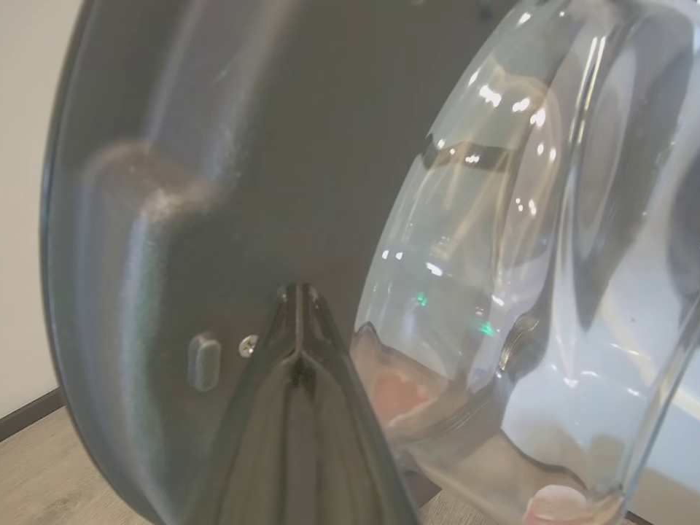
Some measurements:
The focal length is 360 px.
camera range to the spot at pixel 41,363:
63.2cm
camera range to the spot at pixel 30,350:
61.0cm
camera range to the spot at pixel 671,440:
45.4cm
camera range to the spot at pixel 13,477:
54.1cm
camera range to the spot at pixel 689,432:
43.8cm
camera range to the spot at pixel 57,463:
57.1cm
